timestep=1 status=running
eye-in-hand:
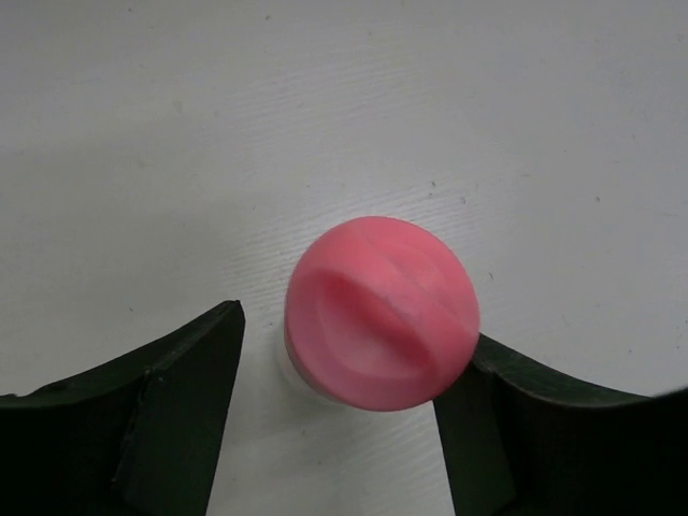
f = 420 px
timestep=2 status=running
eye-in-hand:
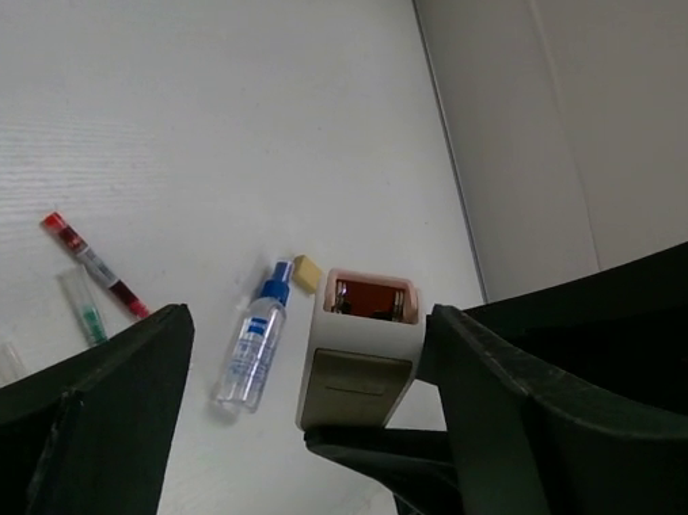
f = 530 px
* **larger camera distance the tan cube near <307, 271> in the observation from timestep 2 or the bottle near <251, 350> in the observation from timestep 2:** tan cube
